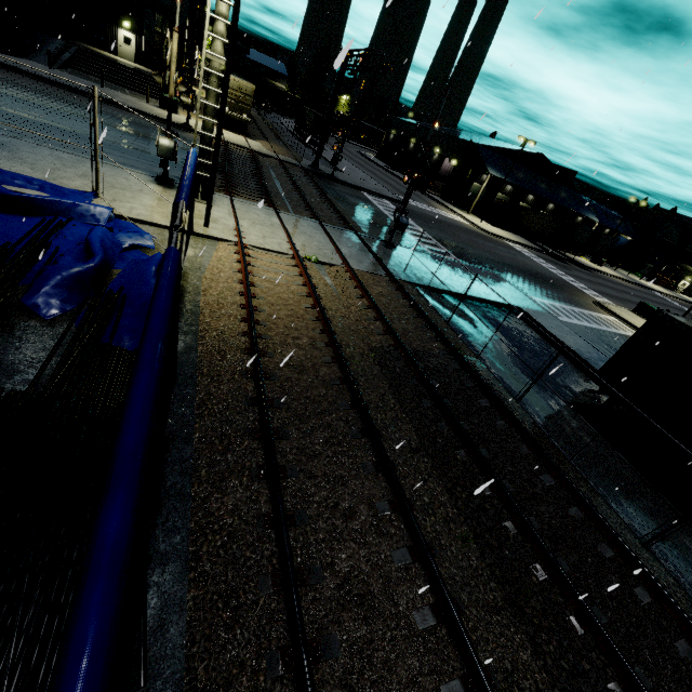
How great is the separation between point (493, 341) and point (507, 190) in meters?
49.2

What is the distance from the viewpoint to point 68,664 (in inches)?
46.7

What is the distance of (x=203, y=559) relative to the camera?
4.30m

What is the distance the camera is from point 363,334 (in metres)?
10.3

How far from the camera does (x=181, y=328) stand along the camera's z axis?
7.75m

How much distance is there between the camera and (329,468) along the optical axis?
5.93 metres

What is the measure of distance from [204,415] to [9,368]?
3081mm

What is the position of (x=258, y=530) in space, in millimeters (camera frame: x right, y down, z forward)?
(-1182, 2504, 4699)

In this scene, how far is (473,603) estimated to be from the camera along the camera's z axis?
16.3ft

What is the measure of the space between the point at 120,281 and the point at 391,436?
720 cm

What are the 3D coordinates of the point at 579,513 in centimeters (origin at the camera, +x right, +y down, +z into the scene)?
(485, 348, 720)

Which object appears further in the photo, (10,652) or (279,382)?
(279,382)

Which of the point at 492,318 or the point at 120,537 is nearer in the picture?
the point at 120,537

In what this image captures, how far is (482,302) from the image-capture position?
58.1 ft

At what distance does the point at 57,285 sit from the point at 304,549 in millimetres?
6825

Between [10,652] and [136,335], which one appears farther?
[136,335]

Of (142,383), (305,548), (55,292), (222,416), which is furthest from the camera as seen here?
(55,292)

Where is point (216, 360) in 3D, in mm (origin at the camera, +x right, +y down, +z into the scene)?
(-2678, 303, 7172)

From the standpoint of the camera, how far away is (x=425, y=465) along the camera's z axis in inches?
272

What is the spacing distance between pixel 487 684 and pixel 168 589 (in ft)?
12.7

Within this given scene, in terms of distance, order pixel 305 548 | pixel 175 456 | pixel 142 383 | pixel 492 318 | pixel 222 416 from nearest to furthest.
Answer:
pixel 142 383 → pixel 305 548 → pixel 175 456 → pixel 222 416 → pixel 492 318

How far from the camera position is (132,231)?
9914 millimetres

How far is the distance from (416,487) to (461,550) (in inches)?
46.1
